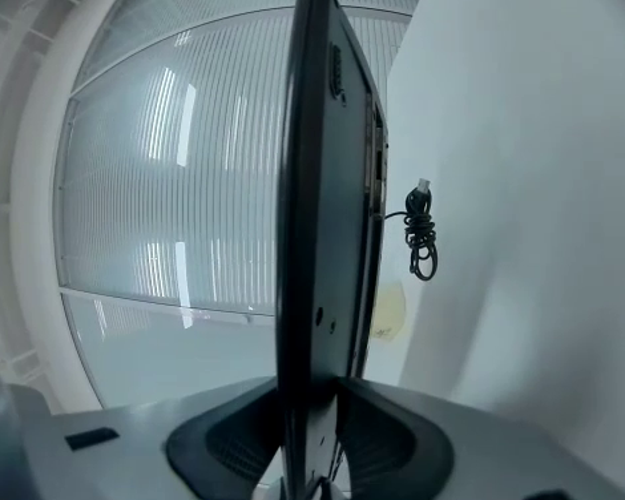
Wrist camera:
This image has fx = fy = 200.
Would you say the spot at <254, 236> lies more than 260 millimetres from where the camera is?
yes

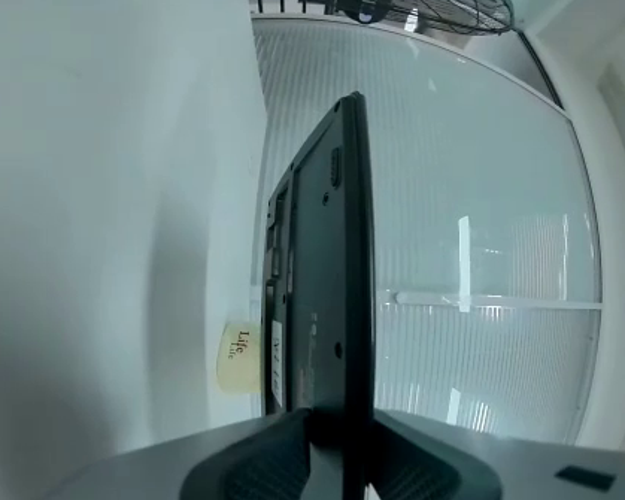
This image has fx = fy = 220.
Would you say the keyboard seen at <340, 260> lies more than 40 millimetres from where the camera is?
yes

